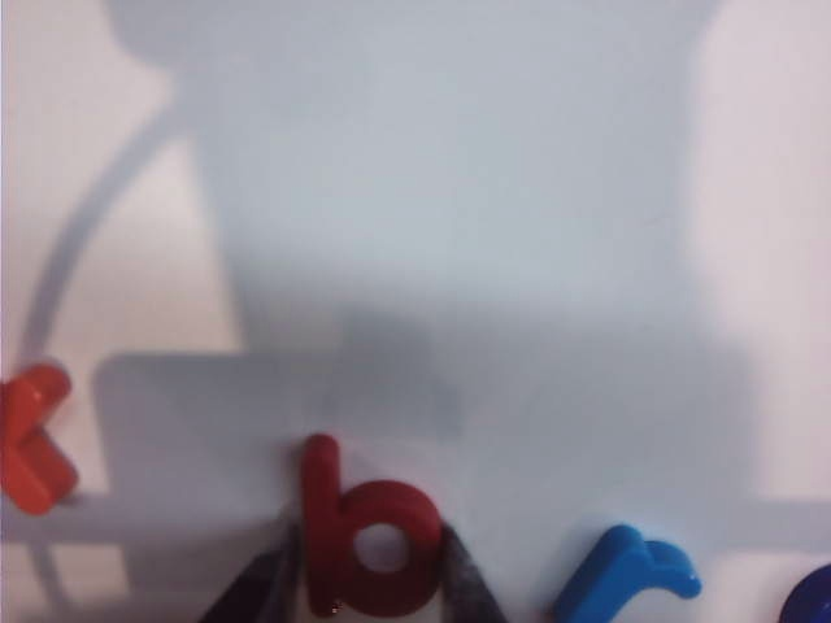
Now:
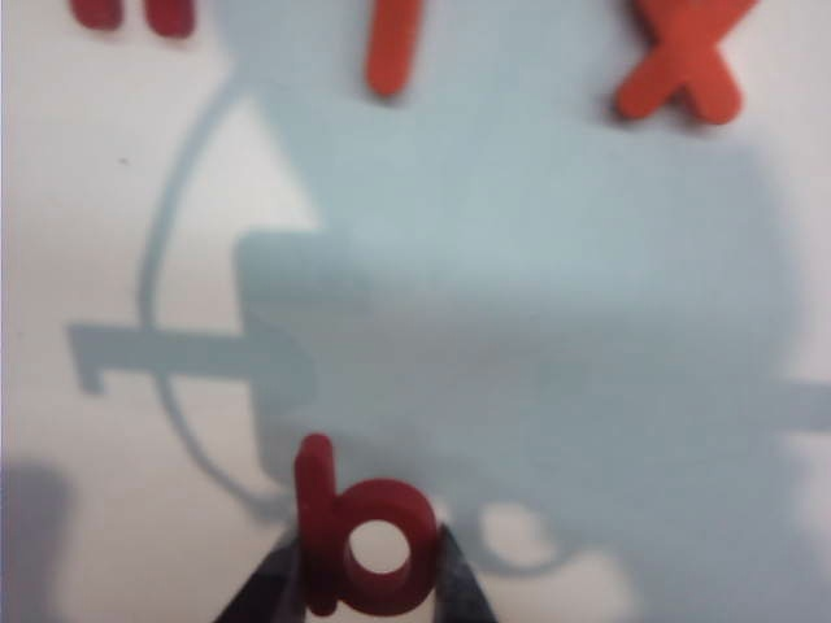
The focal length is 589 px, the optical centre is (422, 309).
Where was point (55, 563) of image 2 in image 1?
out of view
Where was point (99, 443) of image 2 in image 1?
out of view
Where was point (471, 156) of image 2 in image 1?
out of view
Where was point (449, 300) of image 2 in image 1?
out of view
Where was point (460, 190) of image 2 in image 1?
out of view
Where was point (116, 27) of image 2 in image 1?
out of view
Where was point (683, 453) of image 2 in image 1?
out of view
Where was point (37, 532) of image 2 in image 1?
out of view
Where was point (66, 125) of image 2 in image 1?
out of view
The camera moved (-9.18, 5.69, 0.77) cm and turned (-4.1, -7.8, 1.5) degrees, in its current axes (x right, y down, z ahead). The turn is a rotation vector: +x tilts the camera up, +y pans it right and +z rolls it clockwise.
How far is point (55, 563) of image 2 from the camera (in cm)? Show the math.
In image 1: out of view, so can't triangulate
Depth by eye ≈ 16.5 cm
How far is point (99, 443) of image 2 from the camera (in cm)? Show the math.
In image 1: out of view, so can't triangulate
Depth by eye ≈ 14.5 cm
